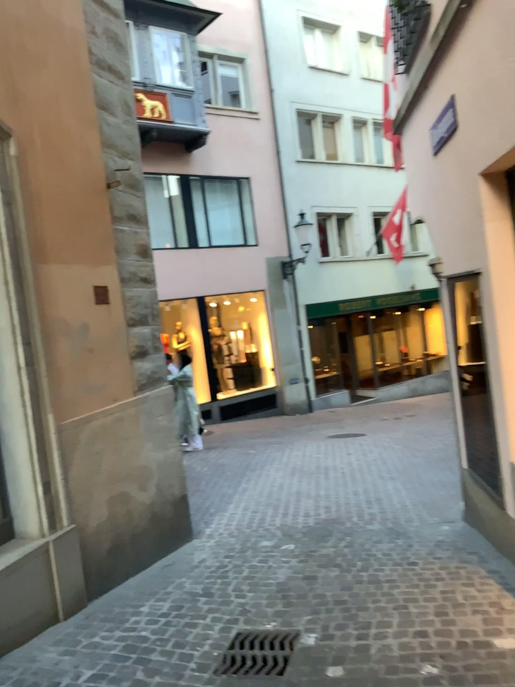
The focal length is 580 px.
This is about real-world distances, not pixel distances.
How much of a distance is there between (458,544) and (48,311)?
3.31m

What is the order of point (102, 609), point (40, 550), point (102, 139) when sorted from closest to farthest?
point (40, 550)
point (102, 609)
point (102, 139)

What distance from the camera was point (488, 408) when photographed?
3.79 metres

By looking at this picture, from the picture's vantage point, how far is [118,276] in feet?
14.8

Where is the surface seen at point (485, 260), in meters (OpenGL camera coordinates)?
(1.39, 0.46, -3.49)

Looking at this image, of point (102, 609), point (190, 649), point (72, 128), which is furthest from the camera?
point (72, 128)

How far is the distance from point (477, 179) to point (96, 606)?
353cm

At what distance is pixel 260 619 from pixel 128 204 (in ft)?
10.6

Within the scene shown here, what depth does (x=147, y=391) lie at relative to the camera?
4.74 m

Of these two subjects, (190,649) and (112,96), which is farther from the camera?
(112,96)

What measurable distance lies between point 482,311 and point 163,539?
3.06 meters

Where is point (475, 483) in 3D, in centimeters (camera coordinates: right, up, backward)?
(161, -108, -426)

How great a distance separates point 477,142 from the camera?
332 cm

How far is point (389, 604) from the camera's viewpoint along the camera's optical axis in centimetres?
333

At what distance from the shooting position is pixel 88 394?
3.99m

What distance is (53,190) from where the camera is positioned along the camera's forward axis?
382 cm

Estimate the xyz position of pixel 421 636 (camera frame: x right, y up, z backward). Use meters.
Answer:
(0.83, -1.51, -2.90)

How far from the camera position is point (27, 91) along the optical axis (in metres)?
3.65

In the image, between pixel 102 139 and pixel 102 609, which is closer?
pixel 102 609

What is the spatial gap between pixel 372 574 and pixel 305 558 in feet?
1.95

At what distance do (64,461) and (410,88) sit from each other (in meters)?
4.07

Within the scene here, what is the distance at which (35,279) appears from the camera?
3.56 m
